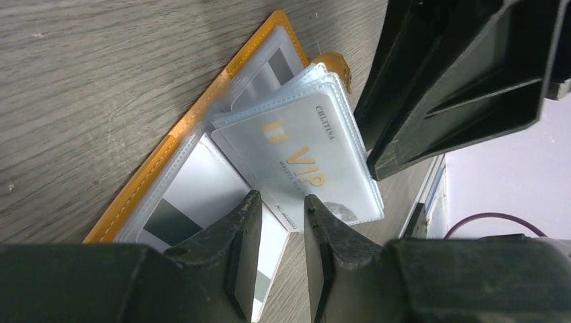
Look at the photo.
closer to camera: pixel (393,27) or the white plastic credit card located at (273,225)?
Pixel (393,27)
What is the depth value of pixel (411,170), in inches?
16.6 in
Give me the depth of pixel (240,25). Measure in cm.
14.9 cm
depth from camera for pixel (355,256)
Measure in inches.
2.7 in
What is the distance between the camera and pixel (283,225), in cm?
17.2 cm
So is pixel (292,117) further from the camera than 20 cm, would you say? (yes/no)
No
